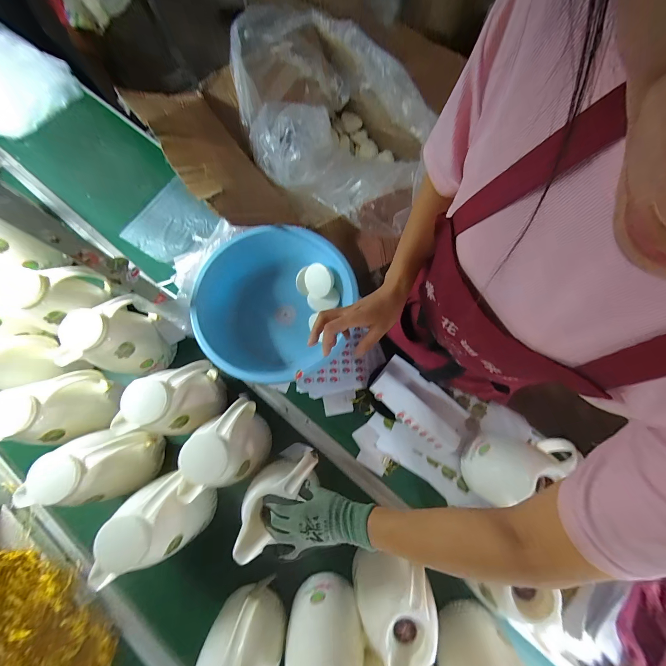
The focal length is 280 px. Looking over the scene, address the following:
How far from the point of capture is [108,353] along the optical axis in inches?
22.98

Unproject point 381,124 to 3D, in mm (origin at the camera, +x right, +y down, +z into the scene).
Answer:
(172, -745, 1016)

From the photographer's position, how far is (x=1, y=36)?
106.1 cm

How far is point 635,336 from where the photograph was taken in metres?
0.194

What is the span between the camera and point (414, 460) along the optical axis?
0.681 meters

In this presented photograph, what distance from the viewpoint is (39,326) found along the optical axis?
2.176 feet

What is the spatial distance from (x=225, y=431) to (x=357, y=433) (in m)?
0.320

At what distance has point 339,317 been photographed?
446mm

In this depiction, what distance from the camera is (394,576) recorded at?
1.595ft

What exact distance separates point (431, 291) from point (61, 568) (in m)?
0.930

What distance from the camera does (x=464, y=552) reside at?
326 millimetres

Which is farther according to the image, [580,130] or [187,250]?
[187,250]

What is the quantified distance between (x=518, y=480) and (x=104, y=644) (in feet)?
2.955

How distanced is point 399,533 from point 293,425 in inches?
15.28

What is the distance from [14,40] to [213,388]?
5.326 ft

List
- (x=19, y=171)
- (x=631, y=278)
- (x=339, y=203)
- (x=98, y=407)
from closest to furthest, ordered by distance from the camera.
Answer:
(x=631, y=278), (x=98, y=407), (x=339, y=203), (x=19, y=171)

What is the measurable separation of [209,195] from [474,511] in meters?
0.775

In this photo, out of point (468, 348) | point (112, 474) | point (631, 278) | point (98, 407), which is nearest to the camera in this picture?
point (631, 278)

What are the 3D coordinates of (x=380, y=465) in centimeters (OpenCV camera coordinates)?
(11.3, 31.6, 67.8)

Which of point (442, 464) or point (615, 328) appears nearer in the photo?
point (615, 328)

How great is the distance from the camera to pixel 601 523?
0.238 meters

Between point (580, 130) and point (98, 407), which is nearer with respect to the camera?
point (580, 130)

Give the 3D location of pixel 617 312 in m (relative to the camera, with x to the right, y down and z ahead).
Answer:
(0.198, -0.014, 0.198)
